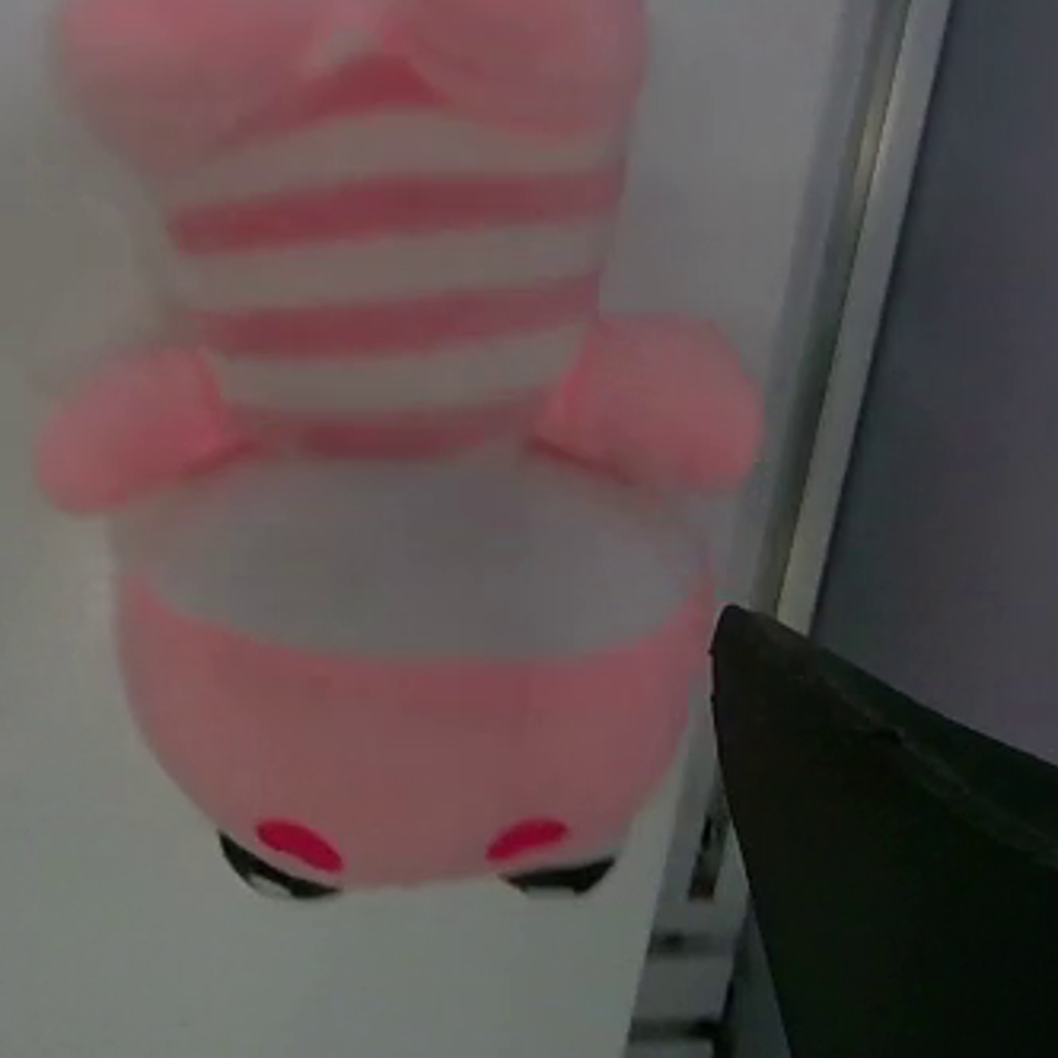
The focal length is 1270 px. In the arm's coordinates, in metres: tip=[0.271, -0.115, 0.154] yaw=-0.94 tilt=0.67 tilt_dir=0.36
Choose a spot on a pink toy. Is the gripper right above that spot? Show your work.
Pink toy: pixel (415, 581)
Spot straight below the gripper: (266, 485)
Error right in the image ≈ 0.023 m
Error up in the image ≈ -0.013 m
Image right, in the arm's axes = (cos(yaw), sin(yaw)) = (cos(-0.94), sin(-0.94)) = (0.590, -0.808)
Image up, in the arm's axes = (-sin(yaw), cos(yaw)) = (0.808, 0.590)
Move = error right × image right + error up × image up = 0.023 × (0.590, -0.808) + (-0.013) × (0.808, 0.590) = (0.003, -0.026) m
Target = tip + move = (0.271, -0.115) + (0.003, -0.026) = (0.274, -0.141) m
Distance to move = √(0.003² + (-0.026)²) = 0.026 m
Lined up (within 0.02 m)? 0.026 ≥ 0.02, so no
